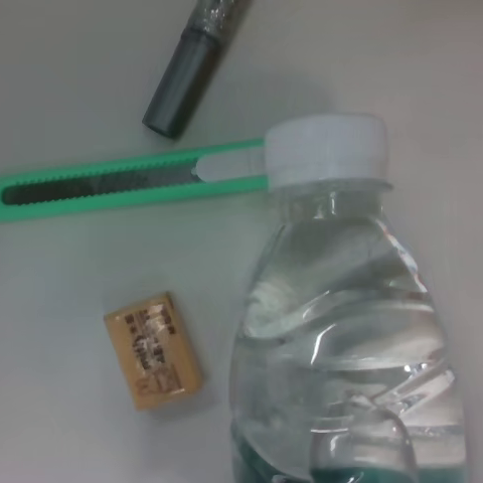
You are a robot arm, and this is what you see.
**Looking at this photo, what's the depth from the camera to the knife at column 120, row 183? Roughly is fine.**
Along the camera's viewing axis, the knife at column 120, row 183 is 20 cm out.

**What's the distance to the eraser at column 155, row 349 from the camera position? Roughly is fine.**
From the viewpoint of this photo, the eraser at column 155, row 349 is 19 cm away.

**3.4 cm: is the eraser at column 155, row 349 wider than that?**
No.

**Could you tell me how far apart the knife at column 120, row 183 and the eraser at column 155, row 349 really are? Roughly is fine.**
The actual distance between the knife at column 120, row 183 and the eraser at column 155, row 349 is close to 6 cm.

